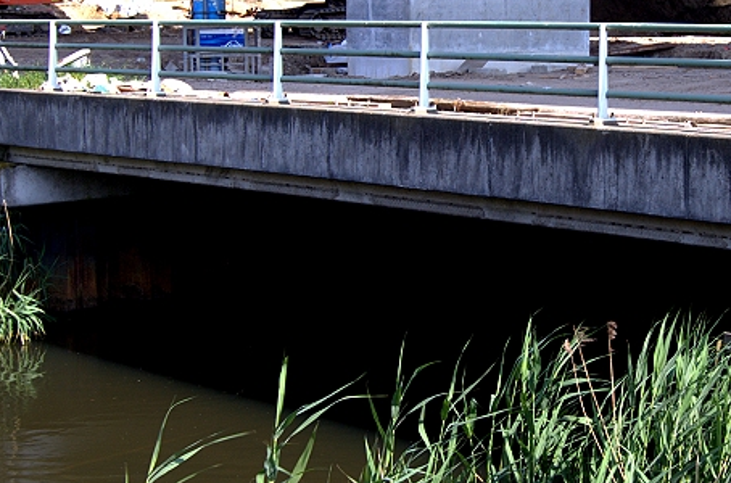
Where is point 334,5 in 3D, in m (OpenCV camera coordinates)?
(-0.61, -4.57, 28.07)

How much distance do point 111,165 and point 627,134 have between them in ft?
22.9

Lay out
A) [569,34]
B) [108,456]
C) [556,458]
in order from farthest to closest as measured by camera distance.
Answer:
[569,34]
[108,456]
[556,458]

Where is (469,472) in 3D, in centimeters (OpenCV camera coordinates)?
(46, 101, 646)

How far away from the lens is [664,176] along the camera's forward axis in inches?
377

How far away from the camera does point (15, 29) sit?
29184mm

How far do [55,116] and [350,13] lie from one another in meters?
4.13

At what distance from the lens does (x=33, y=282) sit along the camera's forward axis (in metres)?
16.4

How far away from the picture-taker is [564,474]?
6155 millimetres

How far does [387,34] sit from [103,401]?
254 inches

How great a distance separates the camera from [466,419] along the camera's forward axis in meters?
6.57

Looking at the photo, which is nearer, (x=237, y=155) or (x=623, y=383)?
(x=623, y=383)

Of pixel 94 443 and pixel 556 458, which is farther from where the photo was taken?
pixel 94 443

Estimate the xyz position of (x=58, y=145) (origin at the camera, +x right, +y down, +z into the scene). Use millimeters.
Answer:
(-3149, -1002, 15355)

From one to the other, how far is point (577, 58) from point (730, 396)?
5.22m

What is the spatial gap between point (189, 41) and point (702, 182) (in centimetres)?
1463

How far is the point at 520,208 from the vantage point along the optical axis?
1093 centimetres

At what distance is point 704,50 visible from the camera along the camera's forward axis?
22430mm

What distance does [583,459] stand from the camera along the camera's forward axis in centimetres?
621

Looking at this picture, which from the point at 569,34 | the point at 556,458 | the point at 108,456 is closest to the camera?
the point at 556,458

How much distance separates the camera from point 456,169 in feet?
36.2

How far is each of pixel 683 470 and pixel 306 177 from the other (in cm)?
740
